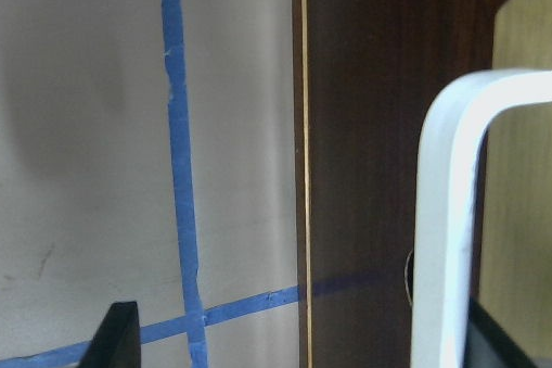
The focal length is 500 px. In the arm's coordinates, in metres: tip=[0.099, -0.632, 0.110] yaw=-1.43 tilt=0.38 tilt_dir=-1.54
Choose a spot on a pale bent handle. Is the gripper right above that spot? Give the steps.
Pale bent handle: pixel (448, 227)
Going straight down, the gripper lands at: (195, 209)
Error right in the picture ~ 0.021 m
Error up in the picture ~ 0.039 m, after correcting for the viewing angle (in raw pixels, the point is below the landing spot)
Picture right, in the arm's axes = (cos(yaw), sin(yaw)) = (cos(-1.43), sin(-1.43)) = (0.140, -0.990)
Picture up, in the arm's axes = (-sin(yaw), cos(yaw)) = (0.990, 0.140)
Move = error right * picture right + error up * picture up = 0.021 * (0.140, -0.990) + 0.039 * (0.990, 0.140) = (0.042, -0.015) m
Goal = tip + move = (0.099, -0.632) + (0.042, -0.015) = (0.141, -0.647) m
Length of the move = sqrt(0.042**2 + (-0.015)**2) = 0.045 m
Lined up (within 0.02 m)? 0.045 >= 0.02, so no
